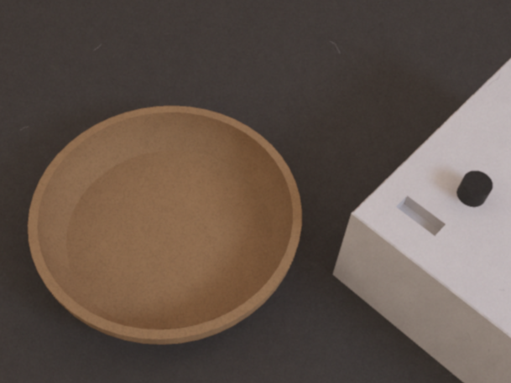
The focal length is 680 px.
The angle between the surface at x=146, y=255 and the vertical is 90°.
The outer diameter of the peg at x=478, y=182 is 1 cm.
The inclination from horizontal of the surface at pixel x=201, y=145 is 52°.
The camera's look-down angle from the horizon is 57°.
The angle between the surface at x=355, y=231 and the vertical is 0°.
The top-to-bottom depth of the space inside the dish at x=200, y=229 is 2 cm.
